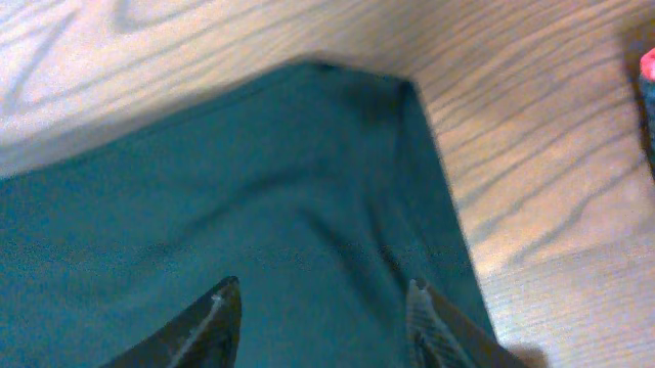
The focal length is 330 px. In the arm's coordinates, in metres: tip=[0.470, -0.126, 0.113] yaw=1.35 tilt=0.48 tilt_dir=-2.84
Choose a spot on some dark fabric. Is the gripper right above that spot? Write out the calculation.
Dark fabric: at (276, 189)
Spot straight below the gripper: (372, 234)
Error right in the image ≈ -0.064 m
Error up in the image ≈ 0.027 m
Image right, in the arm's axes = (cos(yaw), sin(yaw)) = (cos(1.35), sin(1.35)) = (0.219, 0.976)
Image up, in the arm's axes = (-sin(yaw), cos(yaw)) = (-0.976, 0.219)
Move = error right × image right + error up × image up = -0.064 × (0.219, 0.976) + 0.027 × (-0.976, 0.219) = (-0.040, -0.057) m
New position = tip + move = (0.470, -0.126) + (-0.040, -0.057) = (0.430, -0.183) m
Distance to move = √((-0.040)² + (-0.057)²) = 0.070 m
Lined up (within 0.02 m)? 0.070 ≥ 0.02, so no
